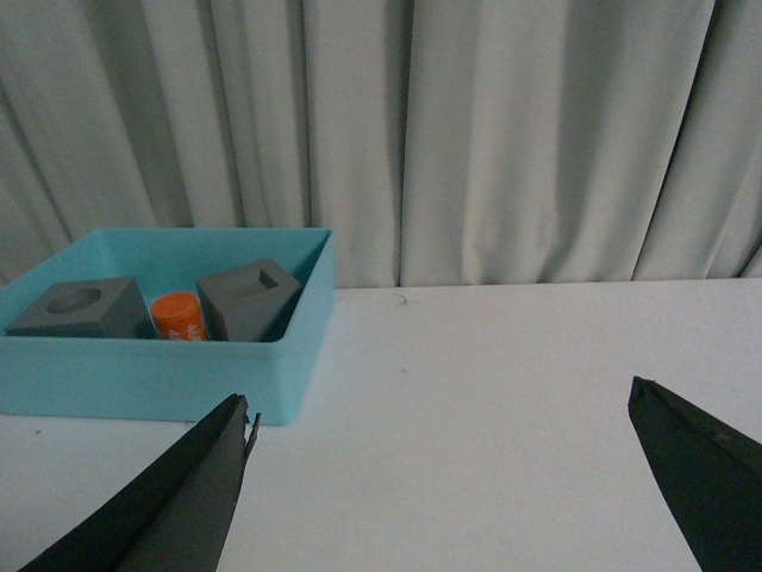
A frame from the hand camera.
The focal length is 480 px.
how far from the orange cylinder seen at [175, 312] are the gripper tips right now
(1) 20.4 cm
(2) 41.1 cm
(2) 41.1 cm
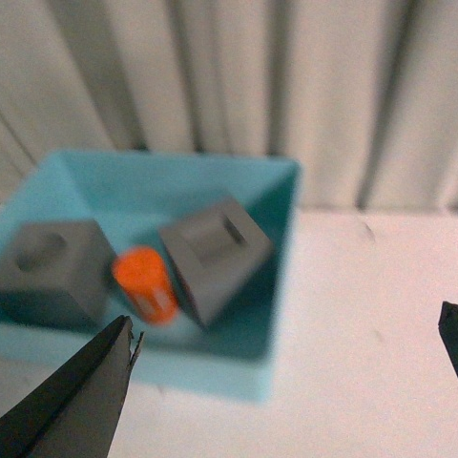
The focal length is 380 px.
how far from the orange cylinder seen at [138, 271] are the gripper tips right now
(1) 13.6 cm
(2) 26.5 cm
(3) 3.6 cm
(4) 7.0 cm
(2) 26.5 cm
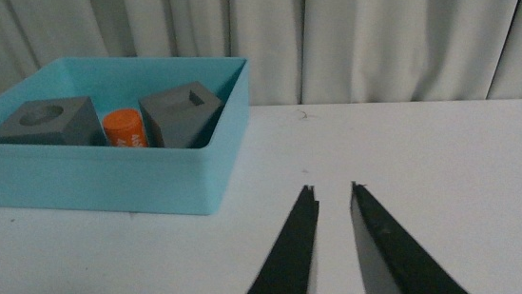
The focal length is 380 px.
how far from the orange cylinder seen at [122, 125] are the gripper tips right now
(1) 11.9 cm
(2) 41.1 cm
(3) 76.5 cm
(4) 22.1 cm
(2) 41.1 cm
